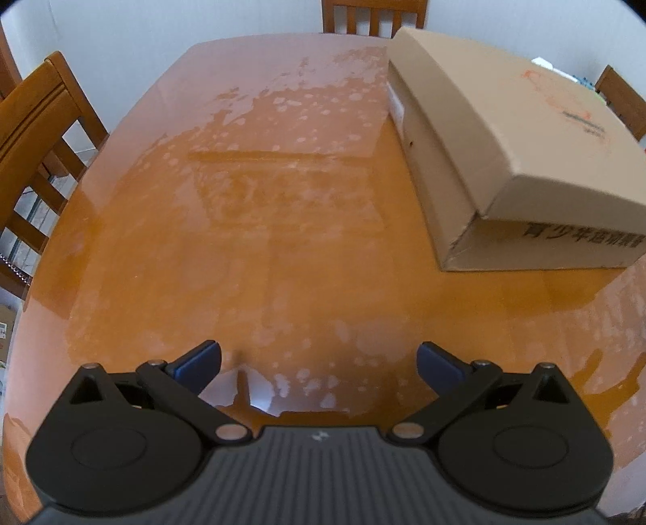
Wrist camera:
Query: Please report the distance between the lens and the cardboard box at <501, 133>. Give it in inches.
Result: 4.5in
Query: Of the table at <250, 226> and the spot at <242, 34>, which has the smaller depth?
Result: the table at <250, 226>
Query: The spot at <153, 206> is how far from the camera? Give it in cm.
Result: 23.5cm
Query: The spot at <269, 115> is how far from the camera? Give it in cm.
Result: 30.0cm
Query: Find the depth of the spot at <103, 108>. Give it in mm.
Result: 1122mm
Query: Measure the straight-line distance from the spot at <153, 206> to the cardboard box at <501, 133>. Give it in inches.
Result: 10.4in
